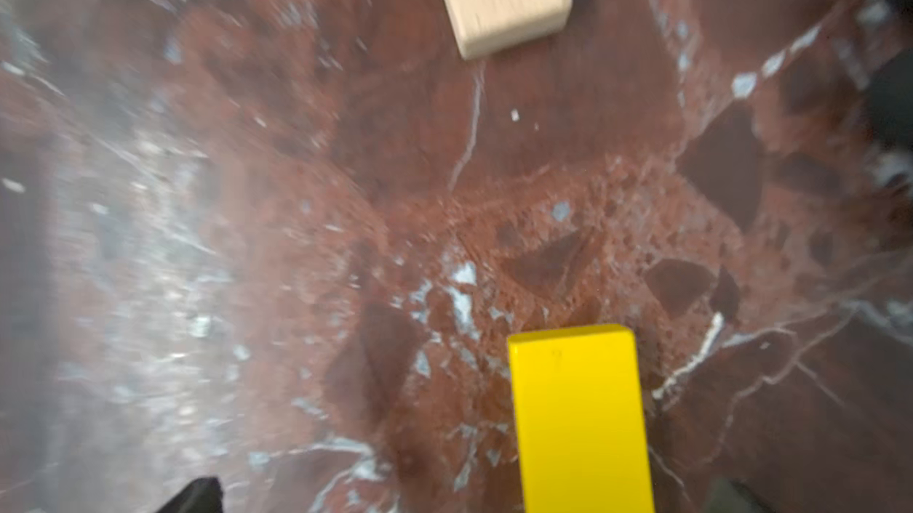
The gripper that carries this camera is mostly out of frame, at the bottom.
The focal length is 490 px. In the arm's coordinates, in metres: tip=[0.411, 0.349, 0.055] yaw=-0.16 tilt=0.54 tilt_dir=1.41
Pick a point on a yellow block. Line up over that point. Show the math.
Yellow block: at (580, 461)
Where the gripper would land: (465, 432)
Offset right in the picture: about 0.027 m
Offset up in the picture: about -0.002 m
Picture right, in the arm's axes = (cos(yaw), sin(yaw)) = (cos(-0.16), sin(-0.16)) = (0.987, -0.159)
Picture up, in the arm's axes = (-sin(yaw), cos(yaw)) = (0.159, 0.987)
Move = offset right * picture right + offset up * picture up = 0.027 * (0.987, -0.159) + (-0.002) * (0.159, 0.987) = (0.026, -0.006) m
New position = tip + move = (0.411, 0.349) + (0.026, -0.006) = (0.437, 0.343) m
Length of the move = sqrt(0.026^2 + (-0.006)^2) = 0.027 m
Lined up before the move (within 0.02 m)? 0.027 >= 0.02, so no
